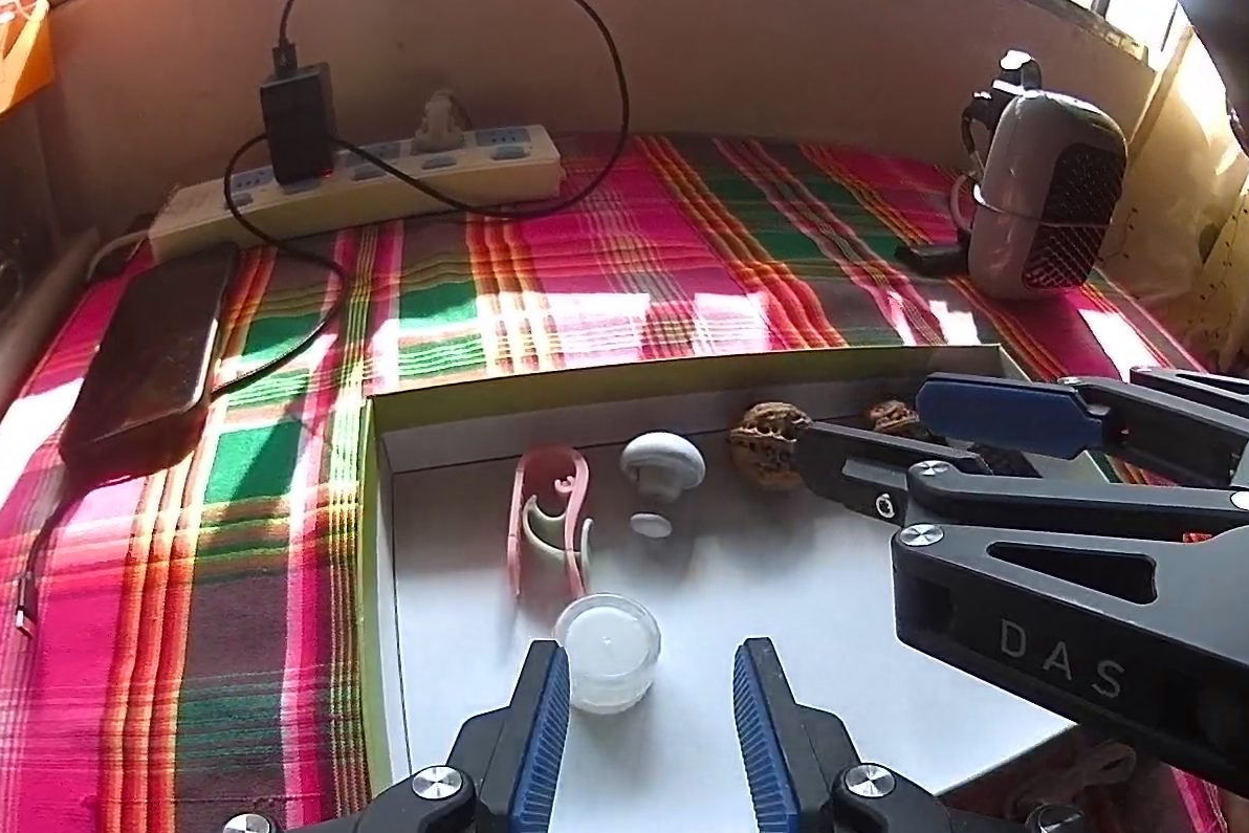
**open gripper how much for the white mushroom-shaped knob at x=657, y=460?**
21 mm

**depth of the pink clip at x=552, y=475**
191 mm

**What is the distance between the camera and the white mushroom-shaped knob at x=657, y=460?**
191 mm

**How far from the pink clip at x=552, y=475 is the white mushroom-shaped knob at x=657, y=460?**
31 mm

